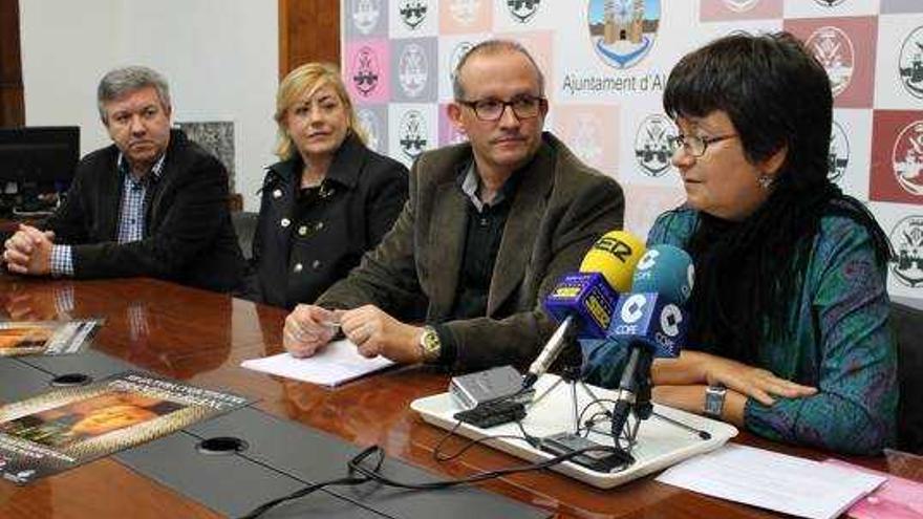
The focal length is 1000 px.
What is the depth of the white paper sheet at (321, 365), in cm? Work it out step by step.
Opposite edges: (241, 366), (394, 364)
True size parallel to the image plane ~ 28.7 cm
Size in the image = sqrt((394 - 241)**2 + (366 - 364)**2) = 153 px
Distance from the camera = focal length * true size / size in the image = 1000 * 28.7 / 153 = 187.6 cm
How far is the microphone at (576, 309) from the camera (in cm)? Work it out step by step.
Opposite edges: (618, 230), (531, 387)
True size parallel to the image plane ~ 23.1 cm
Size in the image = sqrt((618 - 531)**2 + (387 - 230)**2) = 179 px
Distance from the camera = focal length * true size / size in the image = 1000 * 23.1 / 179 = 129.1 cm
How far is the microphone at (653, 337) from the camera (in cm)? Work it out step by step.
Opposite edges: (658, 245), (618, 438)
True size parallel to the image plane ~ 24.1 cm
Size in the image = sqrt((658 - 618)**2 + (438 - 245)**2) = 197 px
Distance from the camera = focal length * true size / size in the image = 1000 * 24.1 / 197 = 122.3 cm
